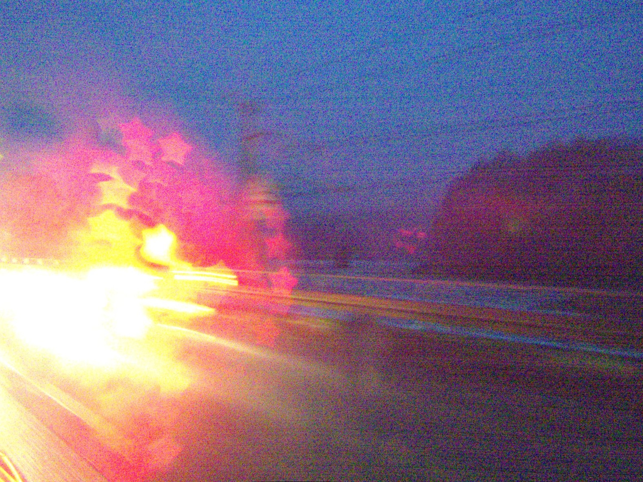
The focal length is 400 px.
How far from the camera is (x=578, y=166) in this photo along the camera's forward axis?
4208cm

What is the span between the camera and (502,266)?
5759 cm

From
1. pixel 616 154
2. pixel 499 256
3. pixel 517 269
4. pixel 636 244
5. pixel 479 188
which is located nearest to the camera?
pixel 636 244

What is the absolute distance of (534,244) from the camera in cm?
4643

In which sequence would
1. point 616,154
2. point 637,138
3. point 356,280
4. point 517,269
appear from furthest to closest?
point 517,269, point 637,138, point 616,154, point 356,280

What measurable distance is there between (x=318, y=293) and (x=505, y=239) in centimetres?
5470

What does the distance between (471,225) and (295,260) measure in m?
61.4

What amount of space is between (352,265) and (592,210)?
39.6 metres

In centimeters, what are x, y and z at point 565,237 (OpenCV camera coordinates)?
(2331, -36, 3989)

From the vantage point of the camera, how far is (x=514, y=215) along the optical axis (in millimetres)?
54478

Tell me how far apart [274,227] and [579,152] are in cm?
4526

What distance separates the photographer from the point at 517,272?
5325 cm

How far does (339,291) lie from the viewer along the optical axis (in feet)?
23.5

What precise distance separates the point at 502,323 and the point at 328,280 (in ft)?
52.5

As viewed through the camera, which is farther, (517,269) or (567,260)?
(517,269)

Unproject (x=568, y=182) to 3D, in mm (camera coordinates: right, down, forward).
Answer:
(25827, -5946, 43806)

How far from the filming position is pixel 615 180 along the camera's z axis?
3818 centimetres

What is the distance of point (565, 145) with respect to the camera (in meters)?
44.9

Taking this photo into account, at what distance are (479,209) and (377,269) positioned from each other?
59.2 m

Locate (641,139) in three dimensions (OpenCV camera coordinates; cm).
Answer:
(3483, -1078, 4587)

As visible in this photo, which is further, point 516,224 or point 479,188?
point 479,188

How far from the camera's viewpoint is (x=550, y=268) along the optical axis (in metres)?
43.7

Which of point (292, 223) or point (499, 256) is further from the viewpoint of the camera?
point (499, 256)
